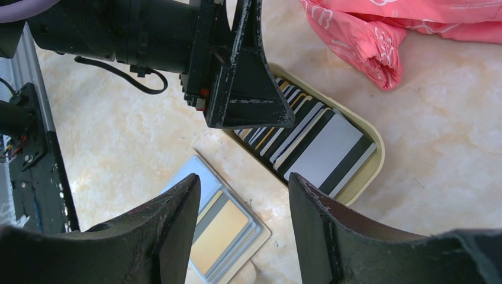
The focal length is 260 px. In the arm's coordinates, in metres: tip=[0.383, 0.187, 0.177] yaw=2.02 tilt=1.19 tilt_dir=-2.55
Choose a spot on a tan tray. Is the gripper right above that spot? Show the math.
Tan tray: at (363, 177)
Where the gripper would land: (294, 200)
Gap right in the image ≈ 0.074 m
Gap up in the image ≈ 0.017 m
Image right, in the arm's axes = (cos(yaw), sin(yaw)) = (cos(2.02), sin(2.02)) = (-0.434, 0.901)
Image up, in the arm's axes = (-sin(yaw), cos(yaw)) = (-0.901, -0.434)
Move = gap right × image right + gap up × image up = 0.074 × (-0.434, 0.901) + 0.017 × (-0.901, -0.434) = (-0.047, 0.059) m
New position = tip + move = (0.383, 0.187) + (-0.047, 0.059) = (0.336, 0.246) m
Length of the move = √((-0.047)² + 0.059²) = 0.075 m
Lined up (within 0.02 m)? 0.075 ≥ 0.02, so no
